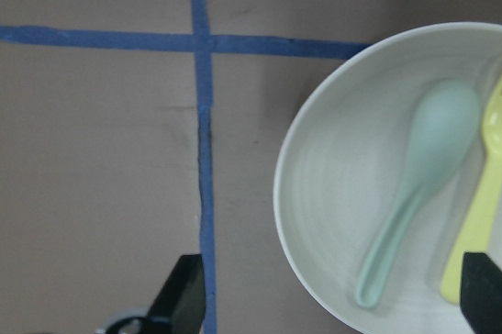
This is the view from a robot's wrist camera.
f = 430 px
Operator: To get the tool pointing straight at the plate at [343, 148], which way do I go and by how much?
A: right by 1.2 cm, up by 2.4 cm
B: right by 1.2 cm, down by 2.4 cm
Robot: A
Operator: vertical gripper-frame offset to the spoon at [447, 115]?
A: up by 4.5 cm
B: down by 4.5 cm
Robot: A
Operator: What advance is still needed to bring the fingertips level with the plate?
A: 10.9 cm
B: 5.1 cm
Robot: A
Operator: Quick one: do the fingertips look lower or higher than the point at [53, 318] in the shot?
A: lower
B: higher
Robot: B
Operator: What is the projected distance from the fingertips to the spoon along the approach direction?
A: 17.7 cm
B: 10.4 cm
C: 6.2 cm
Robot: B
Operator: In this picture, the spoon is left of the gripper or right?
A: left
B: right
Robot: B
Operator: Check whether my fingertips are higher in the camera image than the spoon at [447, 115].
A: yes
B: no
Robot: B
